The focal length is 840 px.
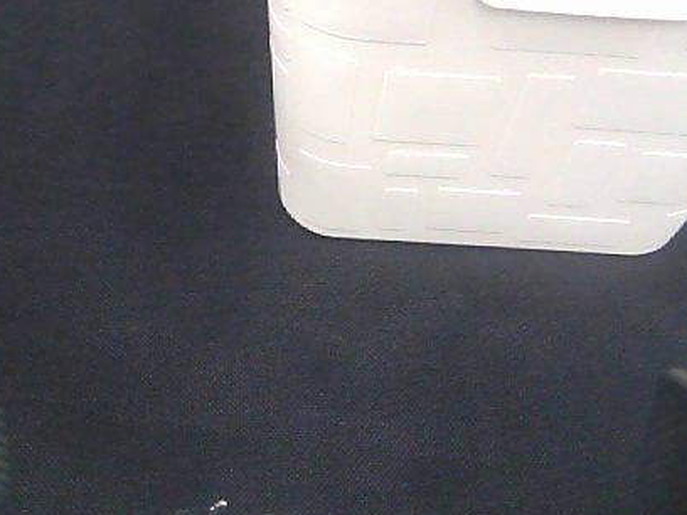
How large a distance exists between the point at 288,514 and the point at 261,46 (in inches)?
11.02

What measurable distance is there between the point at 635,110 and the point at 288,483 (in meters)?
0.207

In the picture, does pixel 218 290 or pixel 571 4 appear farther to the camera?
pixel 218 290

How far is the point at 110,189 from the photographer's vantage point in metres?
0.425

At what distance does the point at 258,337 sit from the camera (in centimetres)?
38.5

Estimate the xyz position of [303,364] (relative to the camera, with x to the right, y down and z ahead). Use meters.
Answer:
(-0.018, 0.048, 0.380)

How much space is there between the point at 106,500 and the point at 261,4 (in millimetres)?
318

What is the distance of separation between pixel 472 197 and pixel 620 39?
0.351 feet

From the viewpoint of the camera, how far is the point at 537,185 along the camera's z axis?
38.6 cm

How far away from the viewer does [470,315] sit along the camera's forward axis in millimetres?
404

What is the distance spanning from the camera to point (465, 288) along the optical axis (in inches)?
16.26

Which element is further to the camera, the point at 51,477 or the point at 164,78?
the point at 164,78

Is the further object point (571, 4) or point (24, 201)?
point (24, 201)

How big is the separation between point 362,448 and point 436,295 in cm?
8.8

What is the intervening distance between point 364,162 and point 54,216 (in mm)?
158

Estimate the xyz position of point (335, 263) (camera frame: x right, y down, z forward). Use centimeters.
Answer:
(-0.4, 0.3, 41.3)

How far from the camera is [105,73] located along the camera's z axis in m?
0.472

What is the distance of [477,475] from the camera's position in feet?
1.175

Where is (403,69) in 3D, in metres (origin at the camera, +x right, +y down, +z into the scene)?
(0.024, -0.074, 0.328)

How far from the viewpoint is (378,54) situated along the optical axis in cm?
32.2

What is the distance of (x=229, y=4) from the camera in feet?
1.702
